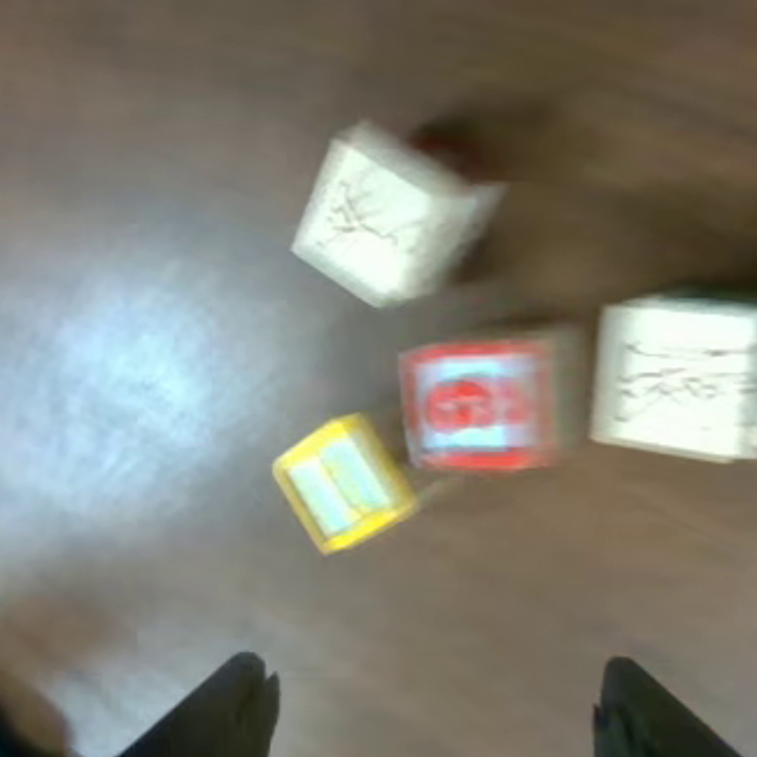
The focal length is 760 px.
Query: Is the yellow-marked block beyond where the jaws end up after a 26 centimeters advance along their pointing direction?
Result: No
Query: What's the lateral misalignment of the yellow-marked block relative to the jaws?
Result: 2.0 centimeters left or so.
